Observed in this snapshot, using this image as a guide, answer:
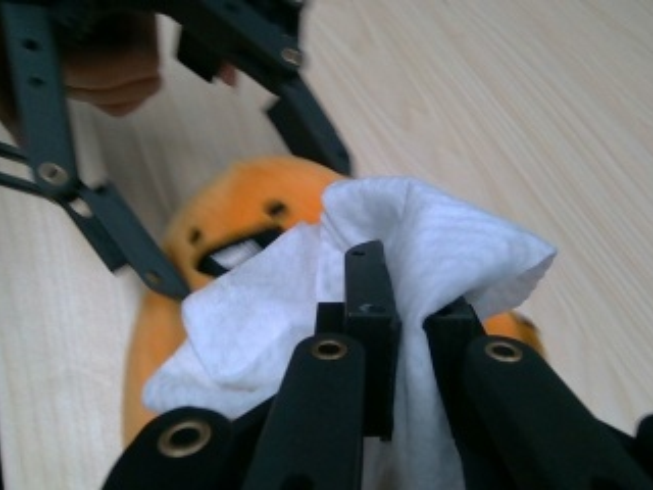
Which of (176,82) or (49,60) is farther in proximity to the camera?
(176,82)

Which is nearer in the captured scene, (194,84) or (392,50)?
(194,84)

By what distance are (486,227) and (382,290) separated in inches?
1.15

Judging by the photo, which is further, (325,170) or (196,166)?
(196,166)

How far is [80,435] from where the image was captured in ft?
0.562

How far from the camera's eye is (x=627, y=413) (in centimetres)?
20.3

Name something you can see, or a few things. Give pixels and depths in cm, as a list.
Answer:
- white wipe (443, 256): 8.9 cm

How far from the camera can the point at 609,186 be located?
0.279m

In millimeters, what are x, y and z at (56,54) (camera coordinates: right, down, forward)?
(-75, -53, 126)

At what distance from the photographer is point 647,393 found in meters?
0.210

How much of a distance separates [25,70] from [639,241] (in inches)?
12.04

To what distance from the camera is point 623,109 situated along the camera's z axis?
0.323 m

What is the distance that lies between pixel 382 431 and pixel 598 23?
0.448 meters

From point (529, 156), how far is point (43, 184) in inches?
10.55

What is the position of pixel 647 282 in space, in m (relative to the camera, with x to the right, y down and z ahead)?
(0.183, 0.022, 0.244)

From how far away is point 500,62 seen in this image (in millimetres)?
332

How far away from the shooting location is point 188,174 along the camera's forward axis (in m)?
0.241

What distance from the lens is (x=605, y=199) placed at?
0.273 m
